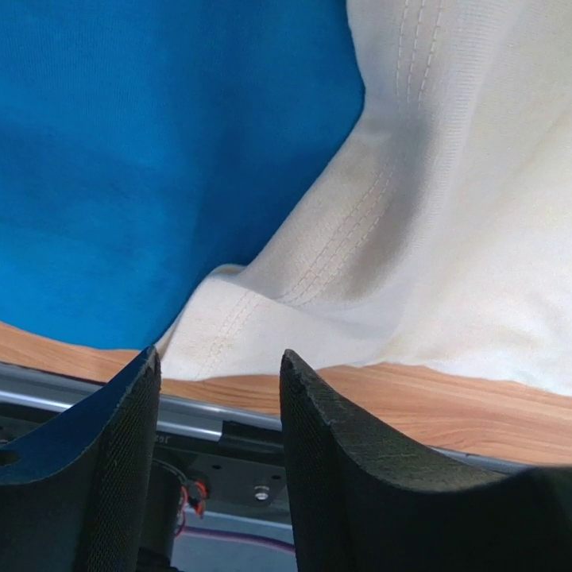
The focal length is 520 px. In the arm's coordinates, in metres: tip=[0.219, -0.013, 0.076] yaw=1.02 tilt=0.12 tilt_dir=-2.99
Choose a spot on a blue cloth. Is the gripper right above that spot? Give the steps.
Blue cloth: pixel (18, 157)
Spot straight below the gripper: (226, 290)
Gap right in the picture ≈ -0.063 m
Gap up in the picture ≈ 0.039 m
Picture right, in the arm's axes = (cos(yaw), sin(yaw)) = (cos(1.02), sin(1.02)) = (0.523, 0.852)
Picture up, in the arm's axes = (-sin(yaw), cos(yaw)) = (-0.852, 0.523)
Move = gap right * picture right + gap up * picture up = -0.063 * (0.523, 0.852) + 0.039 * (-0.852, 0.523) = (-0.066, -0.033) m
Goal = tip + move = (0.219, -0.013) + (-0.066, -0.033) = (0.153, -0.046) m
Length of the move = sqrt((-0.066)^2 + (-0.033)^2) = 0.074 m
Lined up (within 0.02 m)? 0.074 >= 0.02, so no
